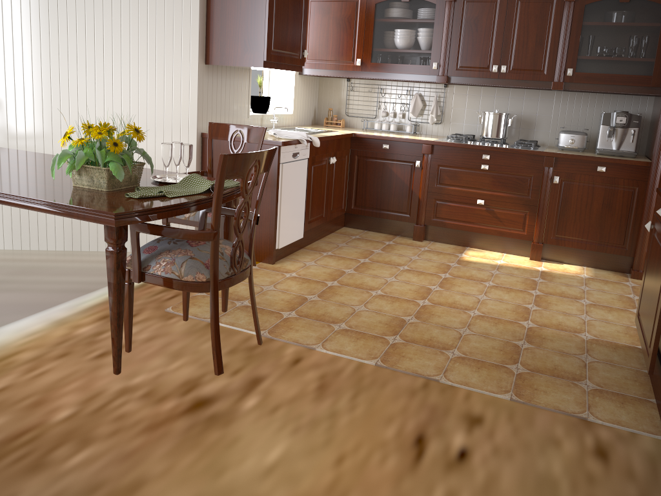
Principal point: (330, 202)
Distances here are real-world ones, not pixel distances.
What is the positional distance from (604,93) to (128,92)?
3432 millimetres

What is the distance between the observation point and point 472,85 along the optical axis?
469cm

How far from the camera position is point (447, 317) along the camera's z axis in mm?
3045

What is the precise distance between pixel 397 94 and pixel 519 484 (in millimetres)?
3804

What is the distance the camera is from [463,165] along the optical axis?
14.4 feet

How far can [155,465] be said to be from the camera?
1.75 metres

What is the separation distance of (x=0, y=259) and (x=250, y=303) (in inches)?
65.8

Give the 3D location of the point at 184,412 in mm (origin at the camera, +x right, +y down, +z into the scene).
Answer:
(-519, 748, 2034)

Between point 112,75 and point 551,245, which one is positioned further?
point 551,245

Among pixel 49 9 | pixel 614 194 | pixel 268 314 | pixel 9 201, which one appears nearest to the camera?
pixel 9 201

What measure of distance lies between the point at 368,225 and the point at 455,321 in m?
1.88

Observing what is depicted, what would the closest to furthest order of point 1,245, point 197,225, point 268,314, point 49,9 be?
point 197,225 < point 268,314 < point 49,9 < point 1,245

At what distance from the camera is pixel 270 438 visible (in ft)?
6.29

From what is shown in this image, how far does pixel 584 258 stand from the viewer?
4.17 metres

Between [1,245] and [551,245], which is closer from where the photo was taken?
[1,245]

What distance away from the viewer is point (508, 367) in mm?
2523

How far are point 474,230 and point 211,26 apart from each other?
244 centimetres

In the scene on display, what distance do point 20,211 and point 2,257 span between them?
12.3 inches

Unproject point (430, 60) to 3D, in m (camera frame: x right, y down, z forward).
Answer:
(0.79, -1.11, 4.48)

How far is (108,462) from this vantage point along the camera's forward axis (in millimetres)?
1746

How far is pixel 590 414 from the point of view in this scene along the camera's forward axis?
2182mm

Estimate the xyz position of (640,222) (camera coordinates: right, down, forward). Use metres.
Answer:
(2.14, 0.14, 3.93)

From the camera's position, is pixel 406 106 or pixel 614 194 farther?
pixel 406 106
